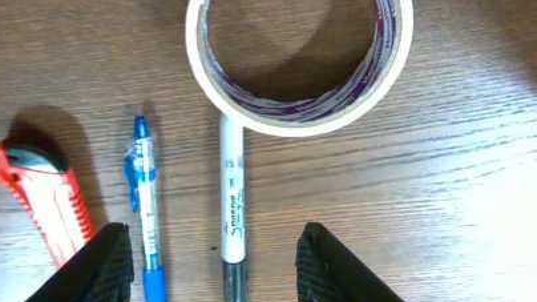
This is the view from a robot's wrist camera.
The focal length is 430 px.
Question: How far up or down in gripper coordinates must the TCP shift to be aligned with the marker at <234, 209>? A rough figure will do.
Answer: down by 3 in

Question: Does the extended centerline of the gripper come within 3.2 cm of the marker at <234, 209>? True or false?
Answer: false

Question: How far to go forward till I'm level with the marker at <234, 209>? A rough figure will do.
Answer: 4 in

